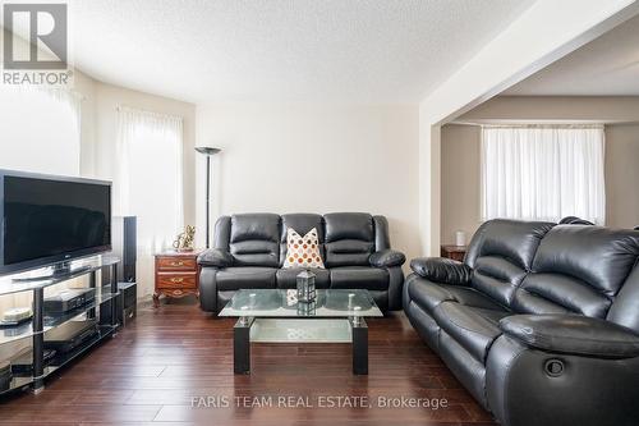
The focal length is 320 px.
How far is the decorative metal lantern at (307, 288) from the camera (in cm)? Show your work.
Opposite edges: (305, 269), (306, 303)
True size ≈ 27.3 cm
Size in the image = √((306 − 305)² + (303 − 269)²) = 34 px
Depth = focal length × true size ÷ size in the image = 320 × 27.3 ÷ 34 = 256.9 cm
